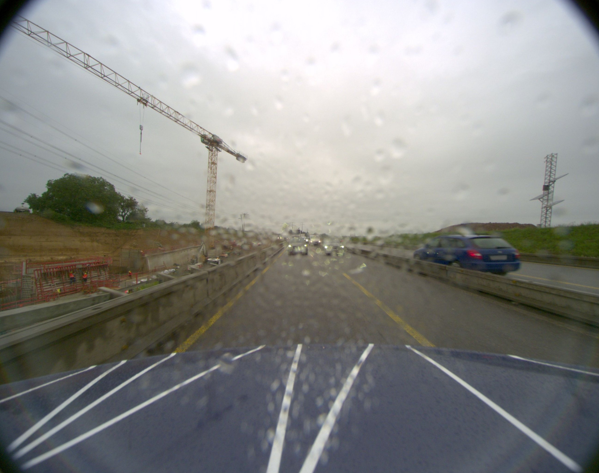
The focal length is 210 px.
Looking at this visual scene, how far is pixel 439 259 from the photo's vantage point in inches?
329

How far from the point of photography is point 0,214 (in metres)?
45.8

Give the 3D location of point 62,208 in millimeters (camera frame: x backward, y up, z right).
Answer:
(-64011, 8352, -71539)

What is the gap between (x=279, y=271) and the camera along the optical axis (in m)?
10.3

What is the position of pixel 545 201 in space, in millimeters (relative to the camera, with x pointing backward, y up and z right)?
(-27470, 4589, 32201)

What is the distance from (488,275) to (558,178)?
3438cm

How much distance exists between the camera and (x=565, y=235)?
16.4 meters

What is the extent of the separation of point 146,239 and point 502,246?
6946 centimetres

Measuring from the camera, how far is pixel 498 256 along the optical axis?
5822mm

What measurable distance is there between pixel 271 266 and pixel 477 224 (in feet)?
146

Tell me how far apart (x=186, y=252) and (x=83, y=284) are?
3099cm

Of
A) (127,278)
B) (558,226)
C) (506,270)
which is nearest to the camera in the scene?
(506,270)

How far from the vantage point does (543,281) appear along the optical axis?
4882mm

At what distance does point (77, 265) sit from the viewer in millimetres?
33338

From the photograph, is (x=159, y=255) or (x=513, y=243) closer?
(x=513, y=243)

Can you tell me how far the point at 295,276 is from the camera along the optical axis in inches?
347

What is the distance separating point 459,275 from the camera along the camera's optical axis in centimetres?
615

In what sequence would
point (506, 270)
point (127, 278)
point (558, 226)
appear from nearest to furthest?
point (506, 270), point (558, 226), point (127, 278)

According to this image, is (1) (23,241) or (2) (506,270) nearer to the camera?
(2) (506,270)

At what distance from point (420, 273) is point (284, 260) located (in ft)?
28.9

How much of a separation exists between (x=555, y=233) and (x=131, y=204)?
3877 inches

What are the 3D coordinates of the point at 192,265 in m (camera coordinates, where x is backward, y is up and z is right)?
(-42.87, -5.82, -21.73)
